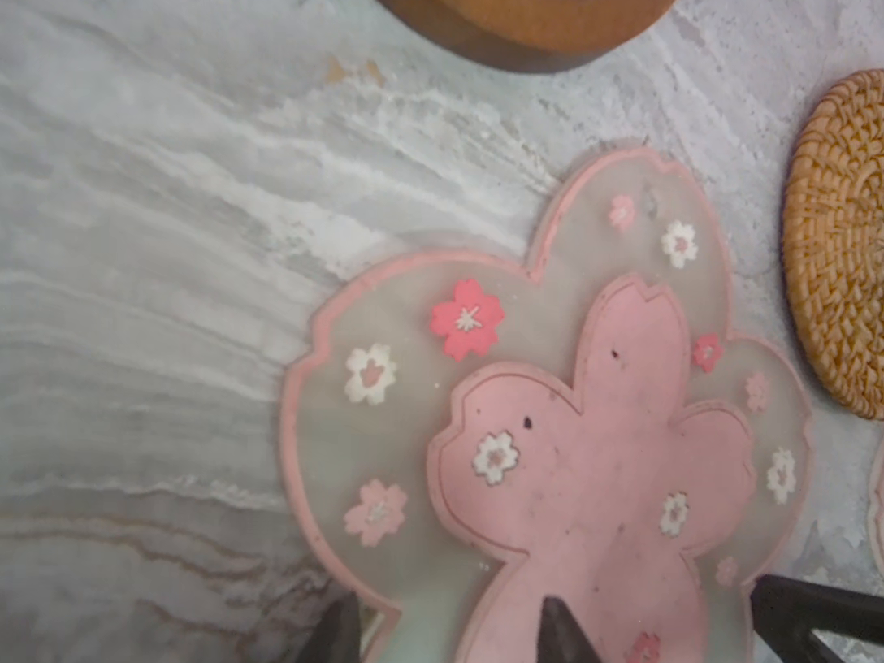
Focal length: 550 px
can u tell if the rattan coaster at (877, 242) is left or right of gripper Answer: right
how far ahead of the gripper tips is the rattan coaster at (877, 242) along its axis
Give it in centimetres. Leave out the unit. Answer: 10.6
